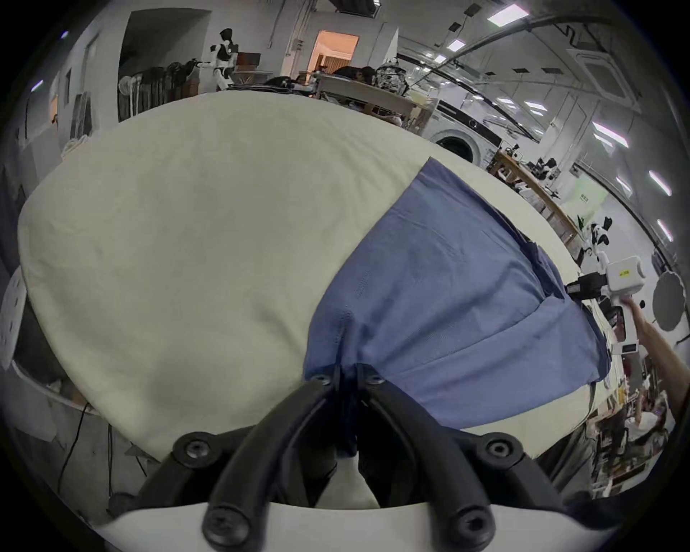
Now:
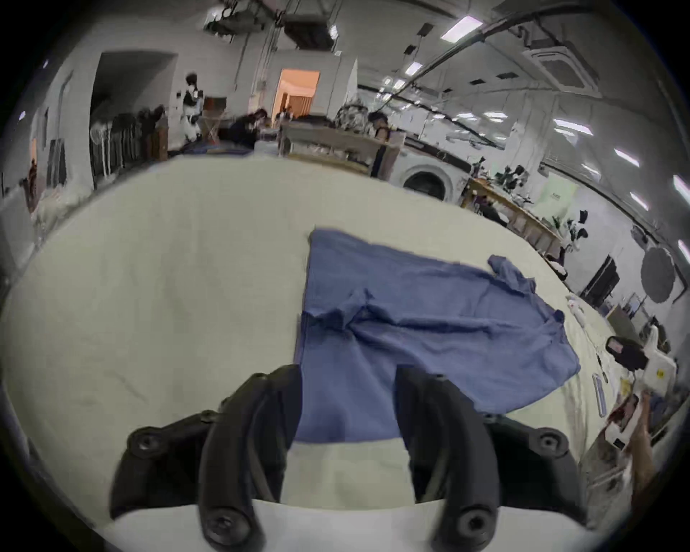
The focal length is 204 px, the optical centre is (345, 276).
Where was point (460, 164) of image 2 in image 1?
[491, 136]
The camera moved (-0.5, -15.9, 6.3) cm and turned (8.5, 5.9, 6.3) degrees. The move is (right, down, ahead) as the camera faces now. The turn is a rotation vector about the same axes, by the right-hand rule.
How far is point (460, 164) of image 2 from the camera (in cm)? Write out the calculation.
Match in image 1: (491, 136)
Lens distortion: too large to triangulate
Depth ~ 119.3 cm
